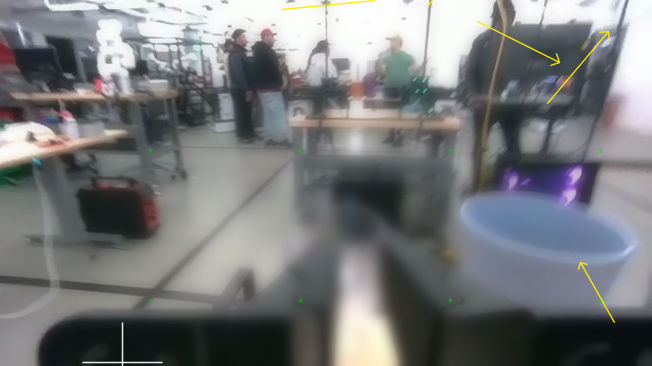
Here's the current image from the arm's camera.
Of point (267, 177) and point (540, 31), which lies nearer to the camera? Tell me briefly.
Point (540, 31), by the look of it.

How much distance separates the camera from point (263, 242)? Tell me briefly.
Maybe 2.36 m.

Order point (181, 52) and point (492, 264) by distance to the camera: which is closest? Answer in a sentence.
Pretty sure it's point (492, 264).

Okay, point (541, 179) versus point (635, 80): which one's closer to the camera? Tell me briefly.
Closer: point (541, 179)

